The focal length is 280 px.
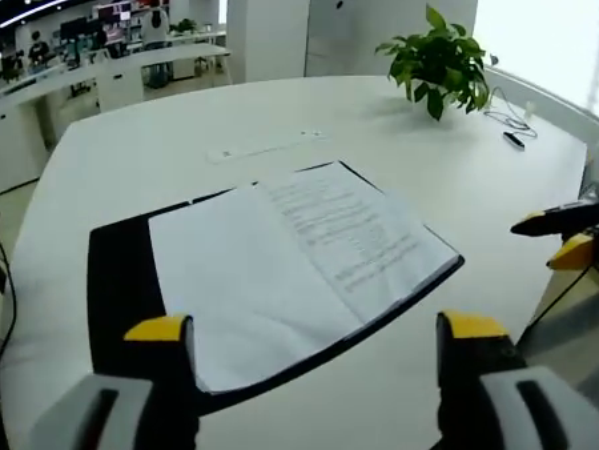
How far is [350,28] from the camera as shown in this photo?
8.704 feet

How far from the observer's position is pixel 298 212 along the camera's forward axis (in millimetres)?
423

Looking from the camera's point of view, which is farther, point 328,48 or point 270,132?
point 328,48

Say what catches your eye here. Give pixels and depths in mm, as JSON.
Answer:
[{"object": "folder", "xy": [286, 261], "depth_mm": 351}]

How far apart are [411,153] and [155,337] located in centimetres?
65.0

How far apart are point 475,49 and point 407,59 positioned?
239 millimetres

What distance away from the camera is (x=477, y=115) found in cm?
97.0

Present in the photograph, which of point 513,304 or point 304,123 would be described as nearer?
point 513,304

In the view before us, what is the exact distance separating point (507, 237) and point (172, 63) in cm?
514.1

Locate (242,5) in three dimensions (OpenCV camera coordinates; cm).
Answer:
(-60.5, -213.2, 211.4)

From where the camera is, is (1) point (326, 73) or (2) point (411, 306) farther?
(1) point (326, 73)

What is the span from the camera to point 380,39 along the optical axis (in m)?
2.450

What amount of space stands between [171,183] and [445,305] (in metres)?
0.489

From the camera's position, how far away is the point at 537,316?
0.278 m

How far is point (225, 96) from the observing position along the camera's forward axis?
0.901 m

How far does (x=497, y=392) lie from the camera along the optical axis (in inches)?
1.95

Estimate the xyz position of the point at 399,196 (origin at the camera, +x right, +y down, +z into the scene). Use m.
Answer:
(0.180, -0.049, 0.480)

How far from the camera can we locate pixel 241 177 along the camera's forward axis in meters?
0.503
